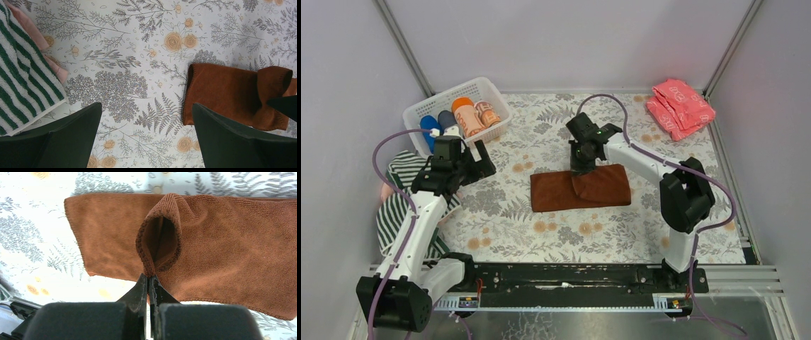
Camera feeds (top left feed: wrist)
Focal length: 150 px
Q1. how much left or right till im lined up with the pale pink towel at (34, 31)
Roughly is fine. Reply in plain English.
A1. Measured sideways from the fingers, the position of the pale pink towel at (34, 31) is 18 cm to the left.

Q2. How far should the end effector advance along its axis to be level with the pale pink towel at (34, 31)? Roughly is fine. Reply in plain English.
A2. The along-axis distance from the fingertips to the pale pink towel at (34, 31) works out to 14 cm.

